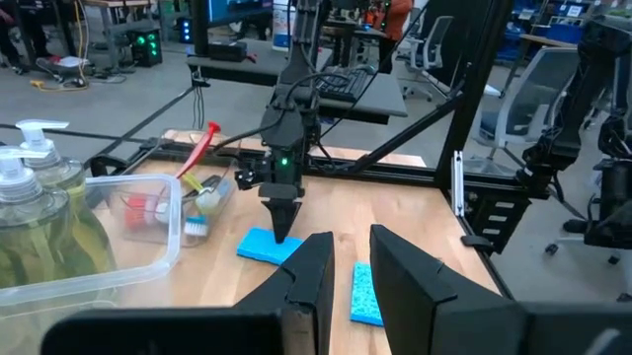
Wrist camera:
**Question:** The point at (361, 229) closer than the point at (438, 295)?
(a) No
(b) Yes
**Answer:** (a) No

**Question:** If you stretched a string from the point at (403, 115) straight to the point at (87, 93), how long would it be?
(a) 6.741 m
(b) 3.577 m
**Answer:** (b) 3.577 m

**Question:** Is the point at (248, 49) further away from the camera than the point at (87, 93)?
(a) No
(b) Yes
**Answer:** (a) No

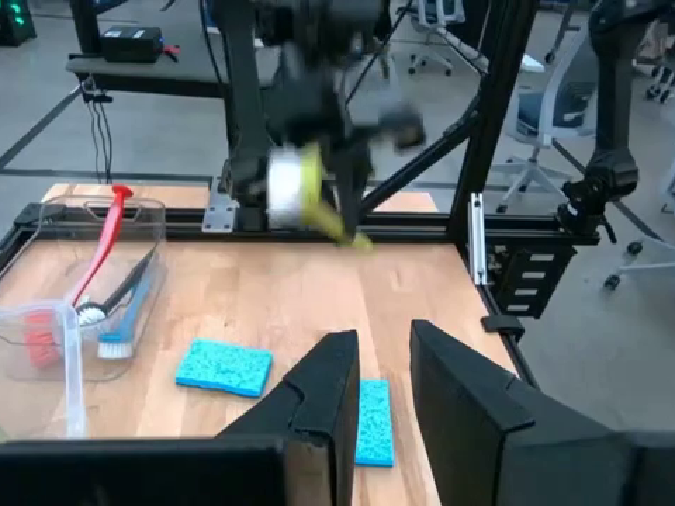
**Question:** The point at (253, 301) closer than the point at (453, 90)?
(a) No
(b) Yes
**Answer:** (b) Yes

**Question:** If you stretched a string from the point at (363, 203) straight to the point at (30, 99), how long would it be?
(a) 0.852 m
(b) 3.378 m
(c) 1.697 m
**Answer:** (b) 3.378 m

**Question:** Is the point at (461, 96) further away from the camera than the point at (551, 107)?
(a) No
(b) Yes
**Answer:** (b) Yes

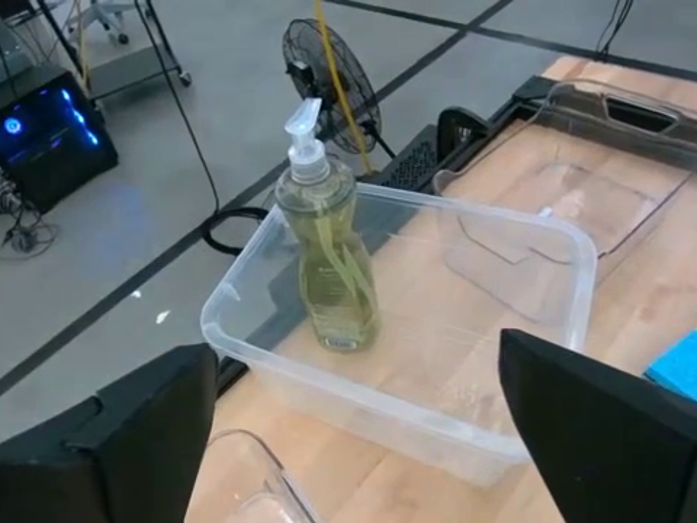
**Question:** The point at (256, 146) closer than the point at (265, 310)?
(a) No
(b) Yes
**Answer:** (a) No

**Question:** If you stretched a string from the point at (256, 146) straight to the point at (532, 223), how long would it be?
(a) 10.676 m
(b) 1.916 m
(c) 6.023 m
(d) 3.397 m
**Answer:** (b) 1.916 m

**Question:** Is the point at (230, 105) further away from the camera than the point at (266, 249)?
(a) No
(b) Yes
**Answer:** (b) Yes

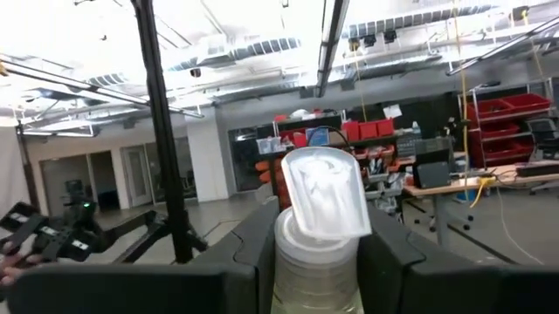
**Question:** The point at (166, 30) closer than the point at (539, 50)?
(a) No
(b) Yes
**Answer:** (b) Yes

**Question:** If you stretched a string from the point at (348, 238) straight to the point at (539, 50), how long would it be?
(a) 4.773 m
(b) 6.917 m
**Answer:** (b) 6.917 m

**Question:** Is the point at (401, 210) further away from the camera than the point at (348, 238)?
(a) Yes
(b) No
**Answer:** (a) Yes

